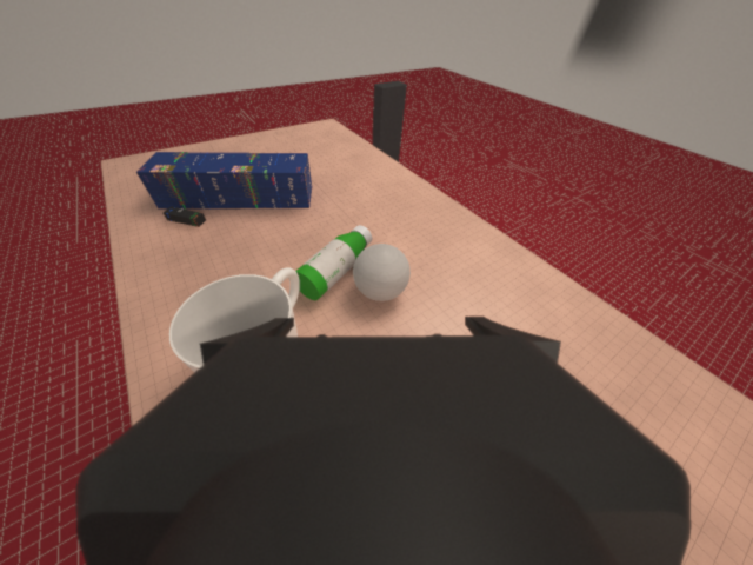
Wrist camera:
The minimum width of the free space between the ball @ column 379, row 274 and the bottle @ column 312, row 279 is 1.2 cm.
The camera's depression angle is 48°.
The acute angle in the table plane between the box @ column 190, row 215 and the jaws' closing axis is 14°.
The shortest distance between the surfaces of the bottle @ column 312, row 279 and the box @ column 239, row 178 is 11.4 cm.
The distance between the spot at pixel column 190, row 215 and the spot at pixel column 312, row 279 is 24.8 cm.
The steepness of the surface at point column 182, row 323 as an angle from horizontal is 89°.
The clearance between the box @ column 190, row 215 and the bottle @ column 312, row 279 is 20.1 cm.
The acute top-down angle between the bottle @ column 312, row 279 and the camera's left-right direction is 57°.
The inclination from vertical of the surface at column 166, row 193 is 0°.
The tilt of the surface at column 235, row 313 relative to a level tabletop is 85°.
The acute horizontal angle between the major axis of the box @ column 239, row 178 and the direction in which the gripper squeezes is 5°.
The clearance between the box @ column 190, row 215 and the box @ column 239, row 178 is 1.4 cm.
